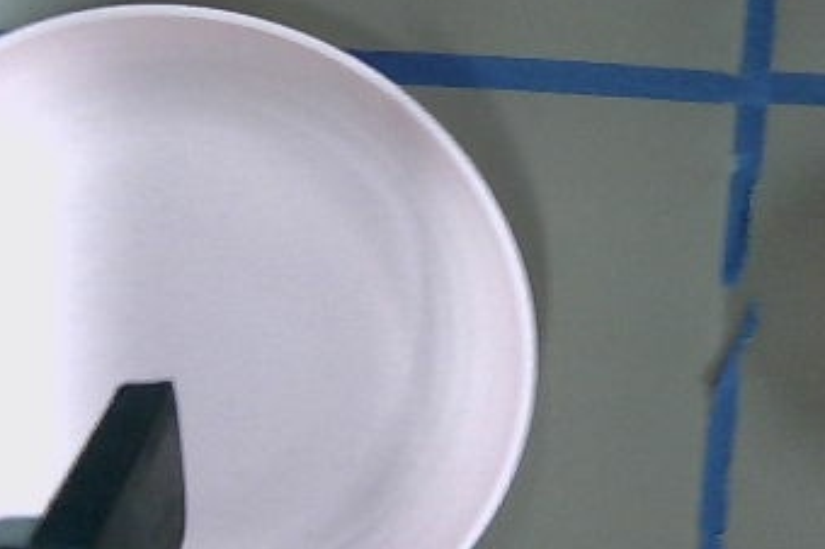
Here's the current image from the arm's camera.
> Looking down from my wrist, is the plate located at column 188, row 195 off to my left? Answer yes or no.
yes
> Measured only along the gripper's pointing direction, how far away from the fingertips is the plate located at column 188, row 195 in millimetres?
around 167 millimeters
